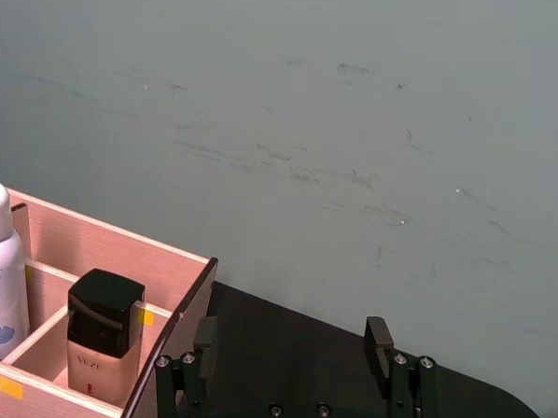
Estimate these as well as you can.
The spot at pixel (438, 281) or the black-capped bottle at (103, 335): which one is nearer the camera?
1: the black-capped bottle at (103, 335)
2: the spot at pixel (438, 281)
1
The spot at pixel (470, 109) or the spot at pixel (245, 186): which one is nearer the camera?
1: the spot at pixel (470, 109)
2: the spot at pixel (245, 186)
1
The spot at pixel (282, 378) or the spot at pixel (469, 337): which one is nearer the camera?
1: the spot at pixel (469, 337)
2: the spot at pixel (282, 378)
2
